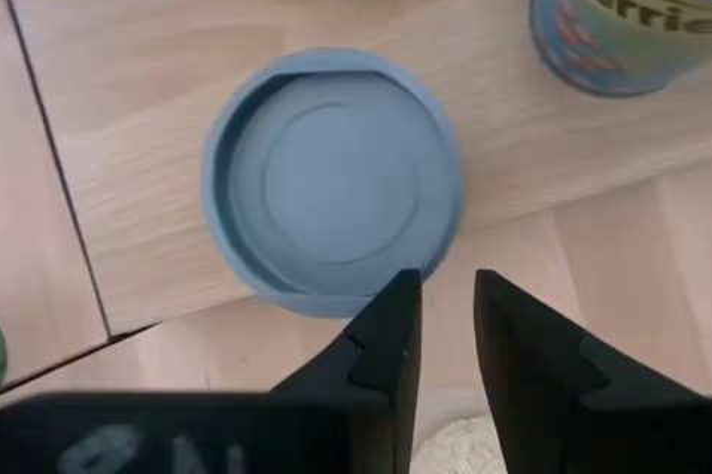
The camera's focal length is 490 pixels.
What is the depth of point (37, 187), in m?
0.273
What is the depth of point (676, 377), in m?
0.230
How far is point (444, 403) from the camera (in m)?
0.242
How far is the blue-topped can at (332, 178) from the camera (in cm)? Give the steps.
Actual size ≈ 6.2 cm
Edge pixels: (216, 238), (447, 120)
Size in the image = √((447 - 216)² + (238 - 120)²) = 259 px
Depth = focal length × actual size / size in the image = 490 × 6.2 / 259 = 11.7 cm
